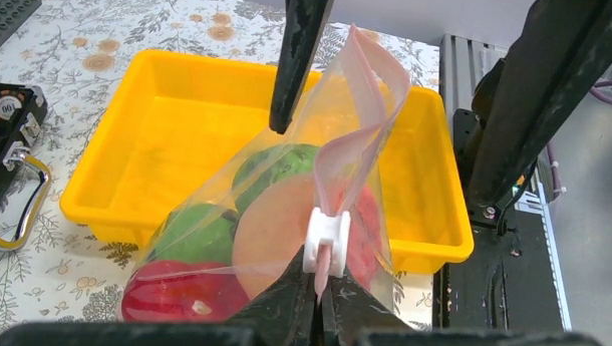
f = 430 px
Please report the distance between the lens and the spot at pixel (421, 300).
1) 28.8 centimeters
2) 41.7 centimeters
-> 2) 41.7 centimeters
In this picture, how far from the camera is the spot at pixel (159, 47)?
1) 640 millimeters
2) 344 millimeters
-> 1) 640 millimeters
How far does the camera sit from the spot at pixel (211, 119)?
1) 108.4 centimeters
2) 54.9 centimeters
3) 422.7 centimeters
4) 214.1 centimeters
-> 2) 54.9 centimeters
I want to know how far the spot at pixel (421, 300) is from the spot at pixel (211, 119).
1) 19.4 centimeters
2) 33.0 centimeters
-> 2) 33.0 centimeters
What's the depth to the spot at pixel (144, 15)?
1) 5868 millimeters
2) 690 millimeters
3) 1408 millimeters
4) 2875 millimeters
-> 2) 690 millimeters
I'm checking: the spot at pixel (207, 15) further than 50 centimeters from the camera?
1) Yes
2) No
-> 1) Yes
